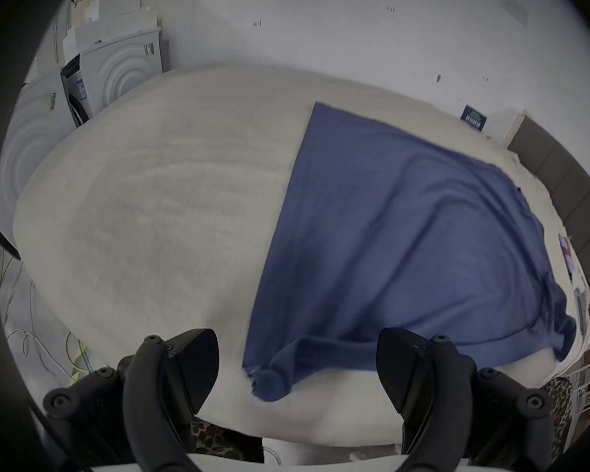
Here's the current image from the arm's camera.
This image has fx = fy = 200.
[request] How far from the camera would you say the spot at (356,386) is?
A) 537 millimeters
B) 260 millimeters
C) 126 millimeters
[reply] C
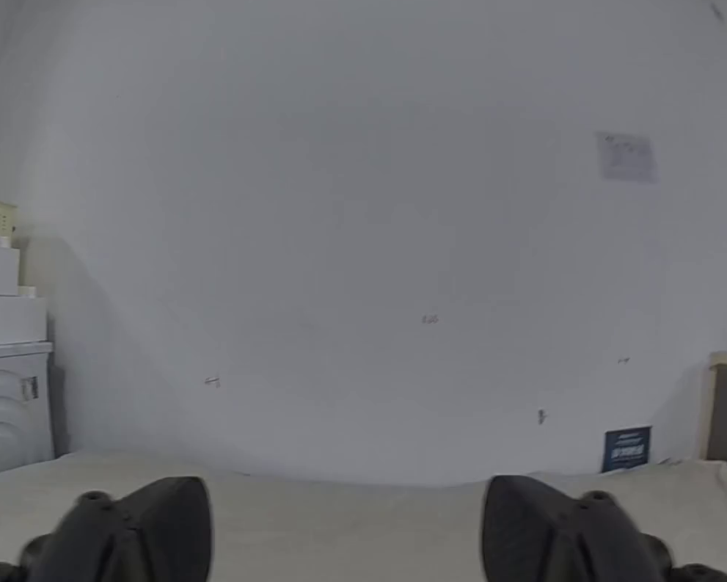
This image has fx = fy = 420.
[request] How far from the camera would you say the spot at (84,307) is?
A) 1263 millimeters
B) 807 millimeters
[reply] A
